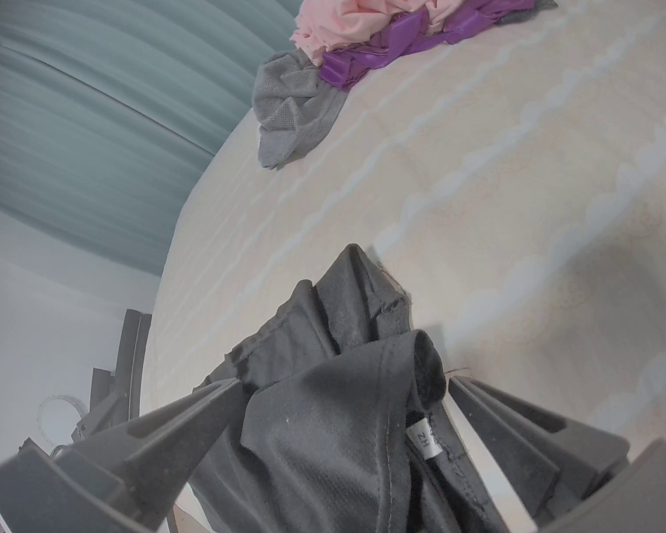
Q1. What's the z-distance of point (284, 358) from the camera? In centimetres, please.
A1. 16.3 centimetres

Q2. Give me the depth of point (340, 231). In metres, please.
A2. 0.186 metres

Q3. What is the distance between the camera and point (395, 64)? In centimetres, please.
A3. 22.8 centimetres

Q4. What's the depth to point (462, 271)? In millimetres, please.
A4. 111 millimetres

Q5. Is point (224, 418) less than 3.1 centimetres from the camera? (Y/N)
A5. N

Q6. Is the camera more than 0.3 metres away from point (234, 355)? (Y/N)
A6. N

